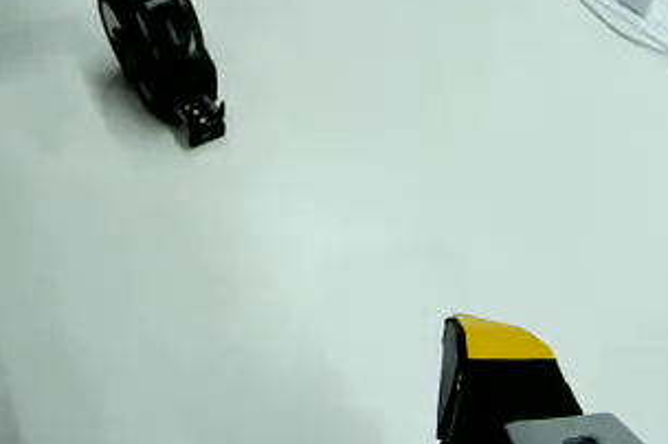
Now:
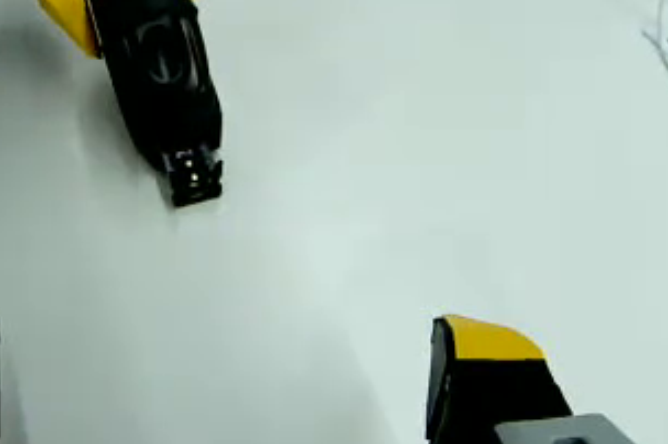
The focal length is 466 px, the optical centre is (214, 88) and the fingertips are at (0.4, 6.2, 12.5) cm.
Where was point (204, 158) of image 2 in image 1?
[208, 106]
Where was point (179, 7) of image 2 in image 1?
out of view
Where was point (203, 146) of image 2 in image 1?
[205, 97]
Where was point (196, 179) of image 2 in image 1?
[204, 121]
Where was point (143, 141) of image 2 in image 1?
[156, 102]
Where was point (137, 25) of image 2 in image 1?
[145, 1]
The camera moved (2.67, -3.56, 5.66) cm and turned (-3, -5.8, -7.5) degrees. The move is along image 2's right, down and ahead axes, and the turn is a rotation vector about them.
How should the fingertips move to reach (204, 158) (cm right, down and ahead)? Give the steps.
Match in image 1: (208, 106)
Lens distortion: small
Without the rotation = (208, 106) rotated by (3, 5.8, 7.5) degrees = (254, 84)
Disparity in y = 84 - 158 = -74 px
Pixels from centre = 84 - 88 = -4 px
Depth = (focal length · move down - pixels from centre · move ahead) / disparity = (466 · (-3.56) - (-4) · 5.66) / (-74) = (-1658.96 - (-22.64)) / (-74) = -1636.32 / (-74) = 22.1 cm
Right of the camera = (x - centre x) · depth / focal length = (204 - 214) · 22.1 / 466 = -0.5 cm
Down from the camera = (y - centre y) · depth / focal length = (158 - 88) · 22.1 / 466 = 3.3 cm
From the fingertips = (right, down, depth) - fingertips = (-0.5, 3.3, 22.1) - (0.4, 6.2, 12.5) = (-0.9, -2.9, 9.6) cm
Between the fingers? no
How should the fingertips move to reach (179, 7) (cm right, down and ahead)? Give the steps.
Match in image 1: out of view, so can't triangulate
Depth by eye ≈ 20.4 cm
Right of the camera = (x - centre x) · depth / focal length = (179 - 214) · 20.4 / 466 = -1.5 cm
Down from the camera = (y - centre y) · depth / focal length = (7 - 88) · 20.4 / 466 = -3.5 cm
From the fingertips = (right, down, depth) - fingertips = (-1.5, -3.5, 20.4) - (0.4, 6.2, 12.5) = (-1.9, -9.7, 7.9) cm
Between the fingers? no
